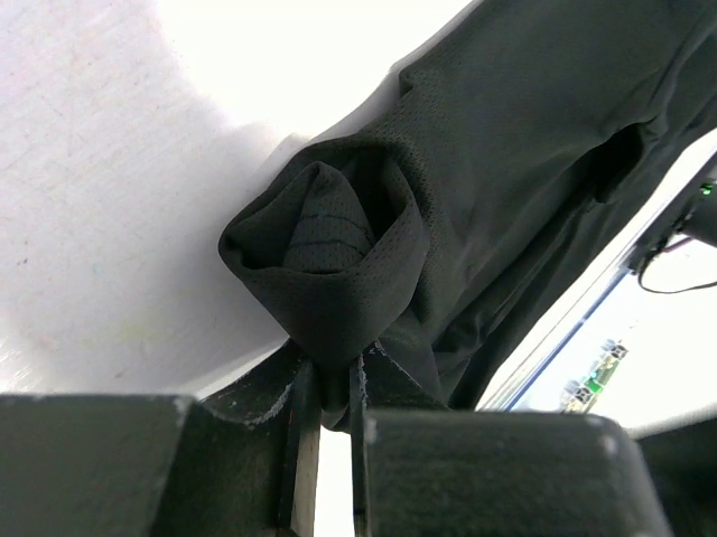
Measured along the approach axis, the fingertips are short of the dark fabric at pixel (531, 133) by 6.6 centimetres.
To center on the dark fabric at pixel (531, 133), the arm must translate right.
